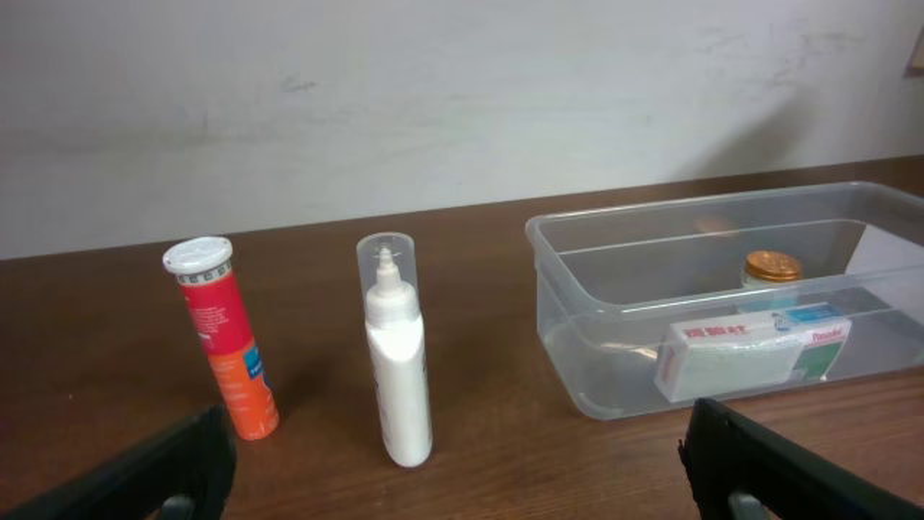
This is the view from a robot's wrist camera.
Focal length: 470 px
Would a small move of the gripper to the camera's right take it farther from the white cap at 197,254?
Yes

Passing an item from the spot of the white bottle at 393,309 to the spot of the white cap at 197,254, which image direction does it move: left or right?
Left

